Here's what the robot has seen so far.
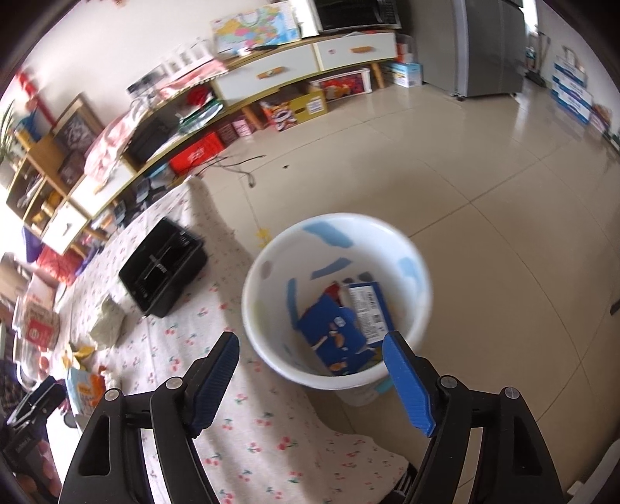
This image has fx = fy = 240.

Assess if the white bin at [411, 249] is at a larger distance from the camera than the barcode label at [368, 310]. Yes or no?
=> no
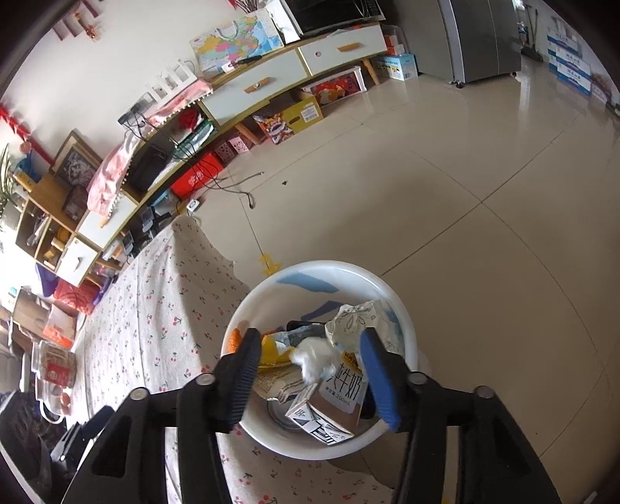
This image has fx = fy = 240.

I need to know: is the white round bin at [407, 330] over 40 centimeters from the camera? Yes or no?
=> no
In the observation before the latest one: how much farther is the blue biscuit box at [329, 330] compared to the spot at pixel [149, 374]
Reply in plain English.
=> The blue biscuit box at [329, 330] sits 9.1 centimeters further back.
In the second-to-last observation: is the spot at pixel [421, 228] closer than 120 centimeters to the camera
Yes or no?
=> yes
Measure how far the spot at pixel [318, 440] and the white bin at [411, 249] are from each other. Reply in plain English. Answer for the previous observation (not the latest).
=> Around 25.3 centimeters, point to point.
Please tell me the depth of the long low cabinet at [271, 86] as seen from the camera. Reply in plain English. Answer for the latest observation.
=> Roughly 80.6 centimeters from the viewpoint.
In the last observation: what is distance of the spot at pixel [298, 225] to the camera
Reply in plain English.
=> Somewhere near 69.6 centimeters.
